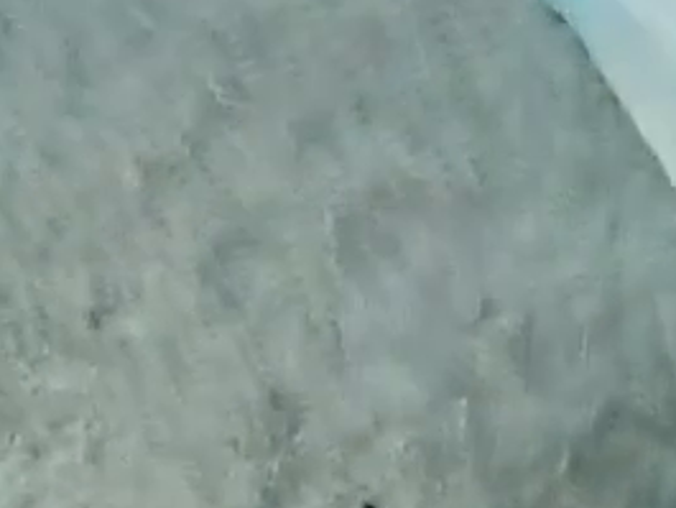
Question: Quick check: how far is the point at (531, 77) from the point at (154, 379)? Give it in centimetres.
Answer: Roughly 10.1 centimeters in a straight line.

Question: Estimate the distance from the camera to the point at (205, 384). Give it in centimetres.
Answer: Depth: 23.1 centimeters.

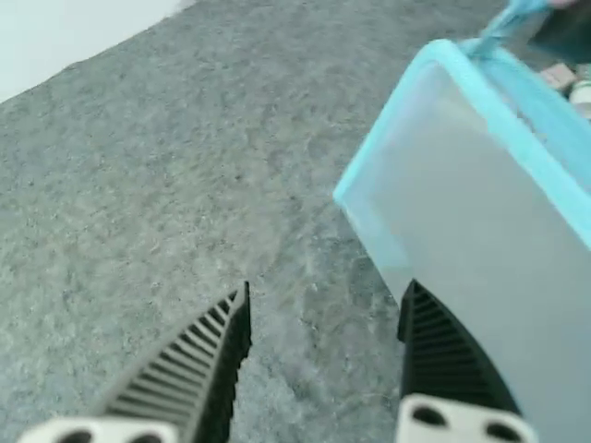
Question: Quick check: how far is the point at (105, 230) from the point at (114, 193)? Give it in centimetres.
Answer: Roughly 3.0 centimeters in a straight line.

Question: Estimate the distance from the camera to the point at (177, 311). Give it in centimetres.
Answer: Depth: 26.7 centimeters.

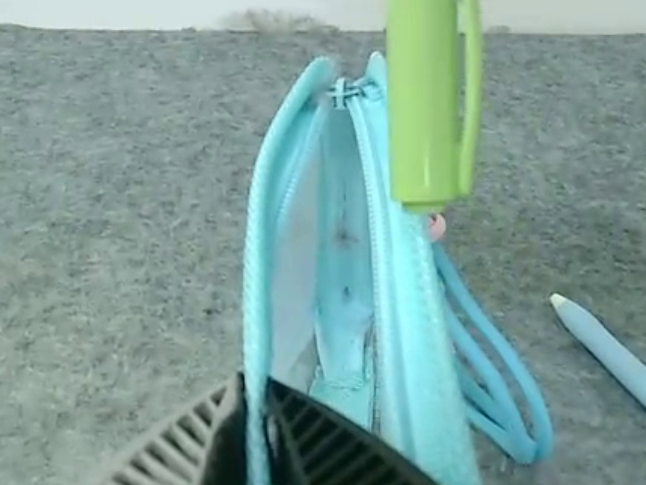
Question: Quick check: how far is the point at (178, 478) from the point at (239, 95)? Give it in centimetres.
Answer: Roughly 43.8 centimeters in a straight line.

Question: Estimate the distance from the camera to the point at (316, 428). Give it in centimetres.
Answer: Depth: 11.2 centimeters.

